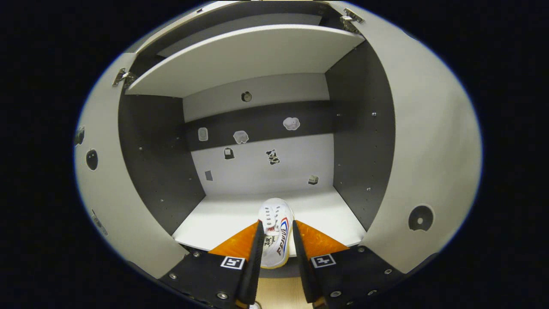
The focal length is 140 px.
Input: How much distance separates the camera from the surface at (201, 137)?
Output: 39.6 centimeters
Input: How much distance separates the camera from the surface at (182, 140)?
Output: 37.5 centimeters
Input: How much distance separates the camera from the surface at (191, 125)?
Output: 38.1 centimeters
